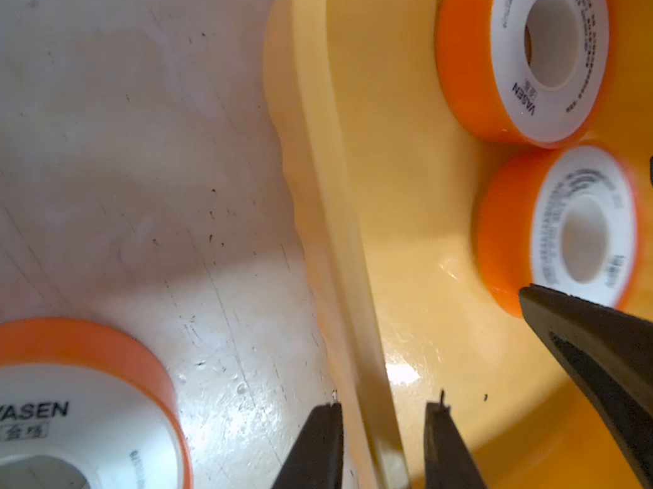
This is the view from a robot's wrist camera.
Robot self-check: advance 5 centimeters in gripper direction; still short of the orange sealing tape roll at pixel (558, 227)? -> yep
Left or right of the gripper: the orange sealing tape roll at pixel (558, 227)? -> For the orange sealing tape roll at pixel (558, 227), it's right.
